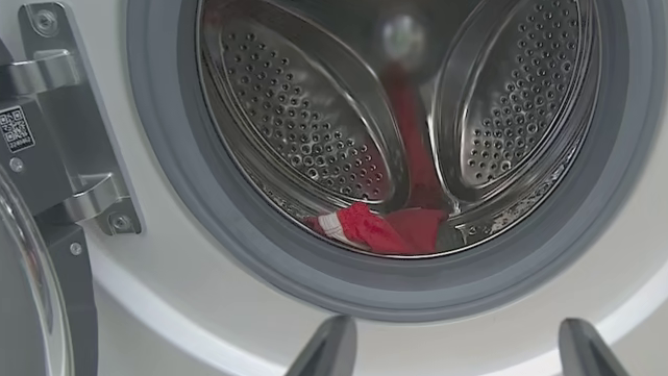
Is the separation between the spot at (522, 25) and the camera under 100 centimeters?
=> Yes.
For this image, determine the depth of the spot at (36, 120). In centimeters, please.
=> Approx. 30.3 centimeters.
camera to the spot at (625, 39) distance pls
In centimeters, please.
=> Approx. 28.4 centimeters.
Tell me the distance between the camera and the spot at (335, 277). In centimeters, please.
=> Approx. 36.7 centimeters.
